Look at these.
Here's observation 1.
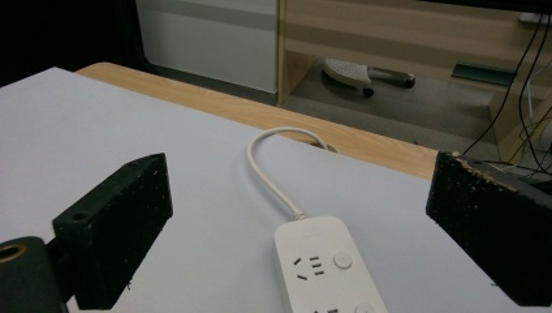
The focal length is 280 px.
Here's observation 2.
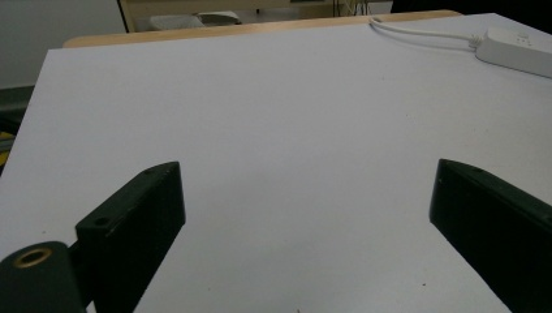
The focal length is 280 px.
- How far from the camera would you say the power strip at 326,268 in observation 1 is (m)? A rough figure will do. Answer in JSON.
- {"value_m": 0.2}
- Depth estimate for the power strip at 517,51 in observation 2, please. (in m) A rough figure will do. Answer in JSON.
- {"value_m": 0.4}
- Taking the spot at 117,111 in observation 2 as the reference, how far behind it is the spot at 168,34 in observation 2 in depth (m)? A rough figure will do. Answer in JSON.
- {"value_m": 0.2}
